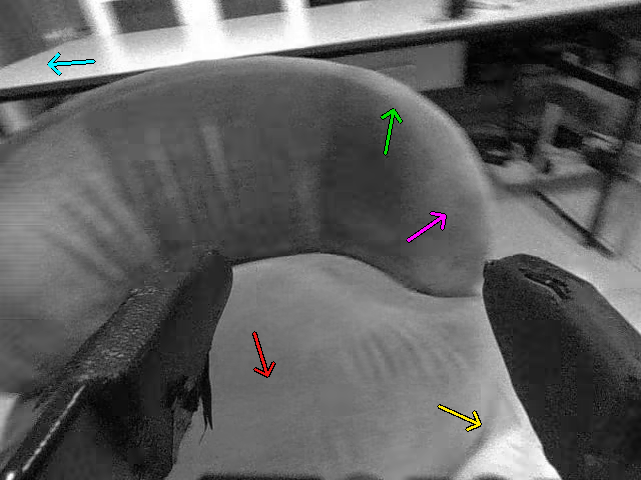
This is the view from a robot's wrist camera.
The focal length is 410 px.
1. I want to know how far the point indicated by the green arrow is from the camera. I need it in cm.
65.1 cm.
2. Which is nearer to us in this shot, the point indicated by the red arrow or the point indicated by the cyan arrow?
The point indicated by the red arrow.
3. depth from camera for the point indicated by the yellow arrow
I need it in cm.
50.9 cm.
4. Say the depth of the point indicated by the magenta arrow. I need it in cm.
60.6 cm.
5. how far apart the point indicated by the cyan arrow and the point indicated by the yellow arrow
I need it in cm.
120.3 cm.
